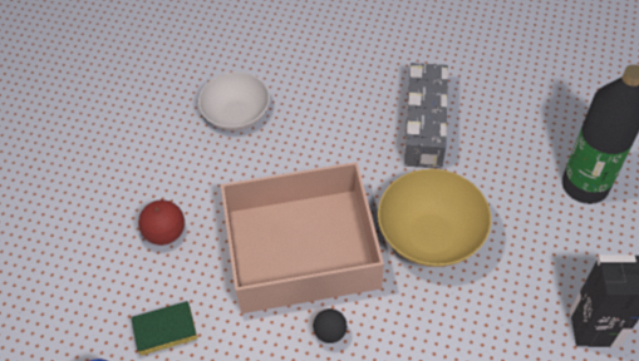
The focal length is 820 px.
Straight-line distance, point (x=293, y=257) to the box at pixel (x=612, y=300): 0.53 m.
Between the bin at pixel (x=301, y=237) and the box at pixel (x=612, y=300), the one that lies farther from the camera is the bin.
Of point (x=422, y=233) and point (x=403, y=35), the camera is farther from point (x=403, y=35).
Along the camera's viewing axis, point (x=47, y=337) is 1.38 m out.
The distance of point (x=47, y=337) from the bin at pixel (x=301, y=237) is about 0.46 m.
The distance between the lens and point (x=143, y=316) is 1.37 m.
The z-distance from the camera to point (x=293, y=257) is 1.45 m.
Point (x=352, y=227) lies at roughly 1.48 m from the camera.
